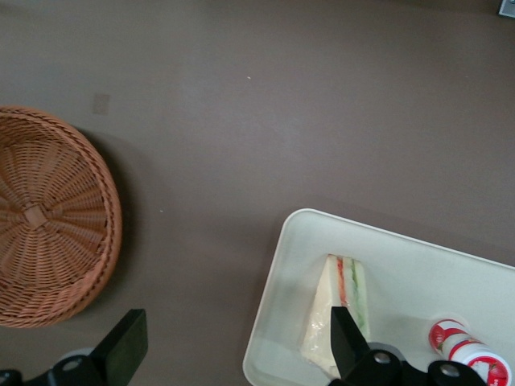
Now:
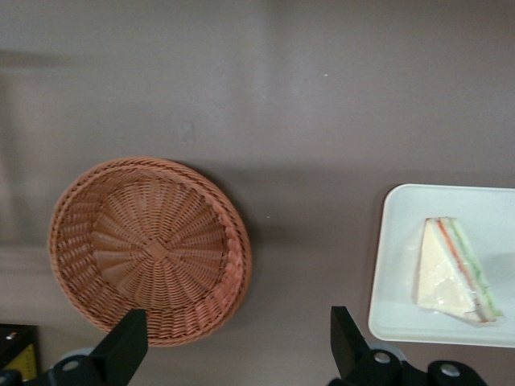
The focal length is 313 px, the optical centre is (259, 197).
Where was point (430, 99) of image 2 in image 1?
[352, 125]
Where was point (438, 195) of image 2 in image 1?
[345, 230]
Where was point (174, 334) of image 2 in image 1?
[20, 314]
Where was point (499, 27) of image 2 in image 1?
[429, 70]
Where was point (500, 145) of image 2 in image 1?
[420, 192]
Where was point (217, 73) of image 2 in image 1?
[145, 53]
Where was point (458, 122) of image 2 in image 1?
[378, 156]
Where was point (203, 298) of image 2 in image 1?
[71, 283]
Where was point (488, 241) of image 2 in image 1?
[393, 298]
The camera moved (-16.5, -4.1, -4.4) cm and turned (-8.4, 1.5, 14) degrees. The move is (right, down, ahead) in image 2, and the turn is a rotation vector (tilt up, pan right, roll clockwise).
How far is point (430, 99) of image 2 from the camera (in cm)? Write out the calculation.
Same point in image 1: (352, 125)
Lens distortion: small
With the camera's turn undone = (352, 125) rotated by (8.4, -1.5, -14) degrees = (321, 55)
Shift in x = 321 - 430 = -109 px
Pixels from centre = 321 - 259 = 62 px
Depth = (focal length · move right - pixels from centre · move ahead) / shift = (313 · (-16.5) - 62 · (-4.4)) / (-109) = (-5164.5 - (-272.8)) / (-109) = -4891.7 / (-109) = 44.9 cm
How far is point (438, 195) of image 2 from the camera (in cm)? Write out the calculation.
Same point in image 1: (345, 230)
Lens distortion: small
With the camera's turn undone = (345, 230) rotated by (8.4, -1.5, -14) degrees = (336, 164)
Shift in x = 336 - 438 = -102 px
Pixels from centre = 336 - 259 = 77 px
Depth = (focal length · move right - pixels from centre · move ahead) / shift = (313 · (-16.5) - 77 · (-4.4)) / (-102) = (-5164.5 - (-338.8)) / (-102) = -4825.7 / (-102) = 47.3 cm
